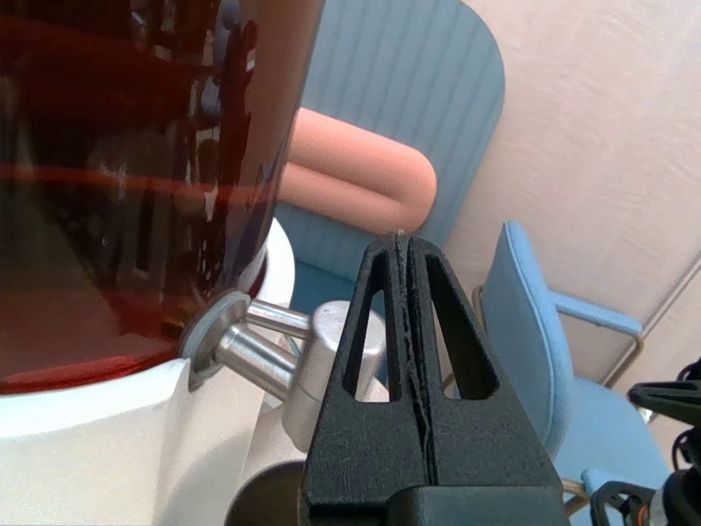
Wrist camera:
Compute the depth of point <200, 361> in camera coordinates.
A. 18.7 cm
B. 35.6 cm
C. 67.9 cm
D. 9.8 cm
A

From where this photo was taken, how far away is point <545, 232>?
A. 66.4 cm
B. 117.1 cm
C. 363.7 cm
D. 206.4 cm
B

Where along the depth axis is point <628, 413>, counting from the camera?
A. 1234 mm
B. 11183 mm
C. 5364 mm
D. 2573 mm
A

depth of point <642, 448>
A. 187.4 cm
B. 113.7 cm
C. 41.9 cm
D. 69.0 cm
B

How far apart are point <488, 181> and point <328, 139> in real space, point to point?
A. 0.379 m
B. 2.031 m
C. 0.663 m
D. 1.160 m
A

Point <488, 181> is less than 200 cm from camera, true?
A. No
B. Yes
B

